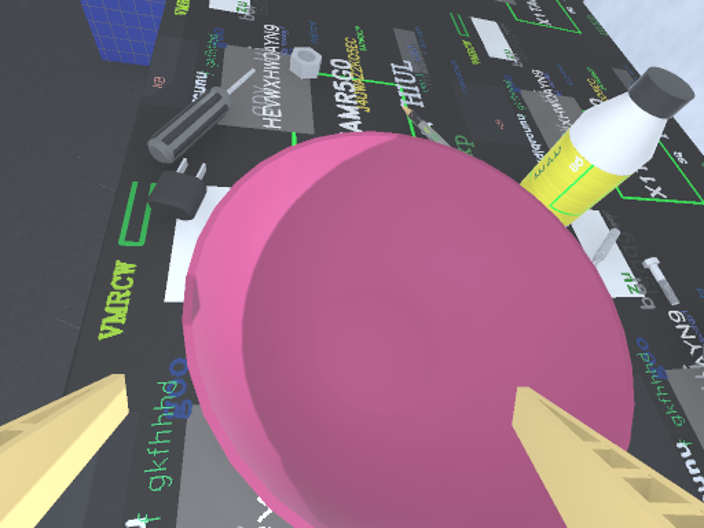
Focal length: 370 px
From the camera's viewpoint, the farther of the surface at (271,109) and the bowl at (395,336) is the surface at (271,109).
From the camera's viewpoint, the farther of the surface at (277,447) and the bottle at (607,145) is the bottle at (607,145).
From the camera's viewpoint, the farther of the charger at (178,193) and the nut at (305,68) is the nut.
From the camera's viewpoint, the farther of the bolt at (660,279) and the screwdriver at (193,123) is the bolt.
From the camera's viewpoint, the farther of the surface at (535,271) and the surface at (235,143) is the surface at (235,143).
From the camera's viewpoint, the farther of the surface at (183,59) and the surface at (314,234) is the surface at (183,59).
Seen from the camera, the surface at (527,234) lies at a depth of 21.0cm.
